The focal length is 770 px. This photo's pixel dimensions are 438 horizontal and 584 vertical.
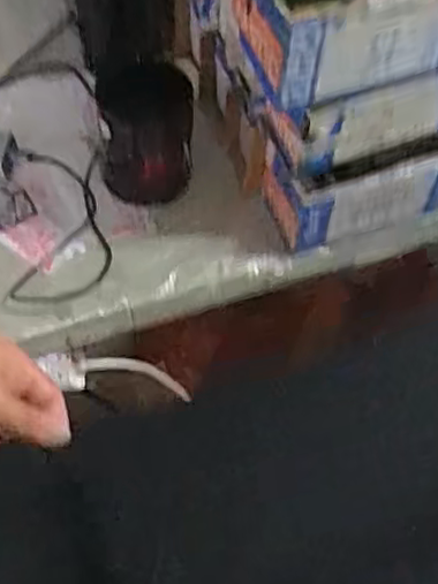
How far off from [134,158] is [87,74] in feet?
0.35

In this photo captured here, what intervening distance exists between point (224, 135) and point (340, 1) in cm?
33.4

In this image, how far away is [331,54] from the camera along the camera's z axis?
1.737ft

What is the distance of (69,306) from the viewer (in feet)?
2.15

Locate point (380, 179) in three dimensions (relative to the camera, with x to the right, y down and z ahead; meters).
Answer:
(0.131, -0.087, 0.647)

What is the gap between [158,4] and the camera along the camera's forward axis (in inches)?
29.77

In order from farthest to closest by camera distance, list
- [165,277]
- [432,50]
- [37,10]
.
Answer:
1. [37,10]
2. [165,277]
3. [432,50]

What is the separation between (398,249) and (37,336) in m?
0.35

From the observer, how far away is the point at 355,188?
2.106 feet

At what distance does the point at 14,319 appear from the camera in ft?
2.18

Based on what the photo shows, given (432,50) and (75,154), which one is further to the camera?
(75,154)

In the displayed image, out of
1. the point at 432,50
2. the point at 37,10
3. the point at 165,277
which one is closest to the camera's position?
the point at 432,50

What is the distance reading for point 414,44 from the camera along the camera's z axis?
549 mm

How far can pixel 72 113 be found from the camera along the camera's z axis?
0.80 metres

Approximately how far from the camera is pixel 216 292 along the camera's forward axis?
702 mm

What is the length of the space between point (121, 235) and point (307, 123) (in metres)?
0.21

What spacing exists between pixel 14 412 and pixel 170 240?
264 mm

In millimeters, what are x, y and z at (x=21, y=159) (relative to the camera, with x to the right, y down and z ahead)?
(-183, -118, 743)

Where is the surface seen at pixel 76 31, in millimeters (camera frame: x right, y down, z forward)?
(-137, -242, 794)

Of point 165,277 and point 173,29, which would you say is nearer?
point 165,277

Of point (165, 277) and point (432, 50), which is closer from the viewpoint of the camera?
point (432, 50)

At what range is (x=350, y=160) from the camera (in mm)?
652

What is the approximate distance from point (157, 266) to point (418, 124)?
0.24 meters
